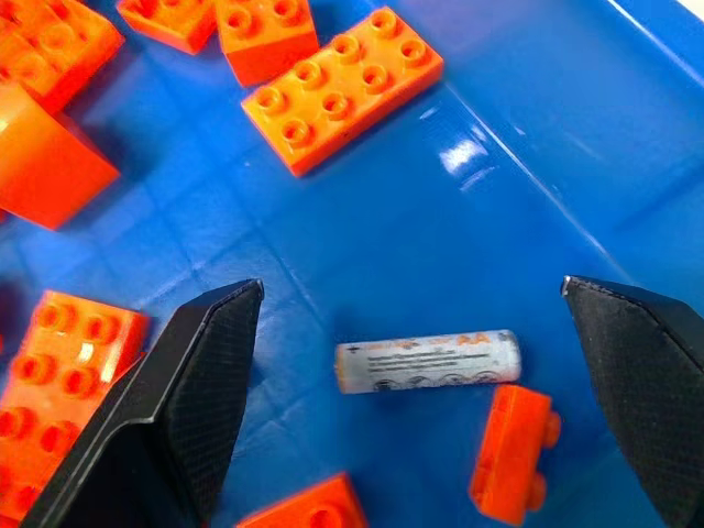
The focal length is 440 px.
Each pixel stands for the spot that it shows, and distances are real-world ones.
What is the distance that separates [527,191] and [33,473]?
0.155 metres

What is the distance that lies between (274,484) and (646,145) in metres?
0.142

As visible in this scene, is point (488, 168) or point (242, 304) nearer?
point (242, 304)

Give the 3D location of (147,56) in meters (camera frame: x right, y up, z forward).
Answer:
(-0.072, 0.075, 0.156)

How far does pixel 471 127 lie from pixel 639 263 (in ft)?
0.204

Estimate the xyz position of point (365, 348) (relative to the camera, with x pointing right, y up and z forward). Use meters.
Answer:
(0.005, -0.023, 0.117)

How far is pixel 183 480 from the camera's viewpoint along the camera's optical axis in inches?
2.47

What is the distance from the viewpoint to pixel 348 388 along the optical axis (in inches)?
4.58

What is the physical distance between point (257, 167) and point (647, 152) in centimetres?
11.7

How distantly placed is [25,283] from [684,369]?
0.560 feet

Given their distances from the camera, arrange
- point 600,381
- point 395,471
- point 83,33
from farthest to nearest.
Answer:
point 83,33 → point 395,471 → point 600,381

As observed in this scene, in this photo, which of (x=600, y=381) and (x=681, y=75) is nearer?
(x=600, y=381)

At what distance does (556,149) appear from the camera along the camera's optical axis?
0.427ft

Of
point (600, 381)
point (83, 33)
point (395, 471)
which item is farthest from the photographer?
point (83, 33)

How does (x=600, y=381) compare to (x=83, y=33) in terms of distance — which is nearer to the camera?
(x=600, y=381)

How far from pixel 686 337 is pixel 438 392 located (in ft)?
0.198

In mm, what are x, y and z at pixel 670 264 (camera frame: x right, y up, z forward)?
(88, 0, 117)

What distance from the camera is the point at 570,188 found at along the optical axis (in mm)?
127

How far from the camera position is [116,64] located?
15.7cm

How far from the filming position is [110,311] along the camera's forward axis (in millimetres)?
125

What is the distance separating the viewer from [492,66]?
14.0 cm

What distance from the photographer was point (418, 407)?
0.115 meters

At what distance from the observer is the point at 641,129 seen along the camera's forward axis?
4.96 inches
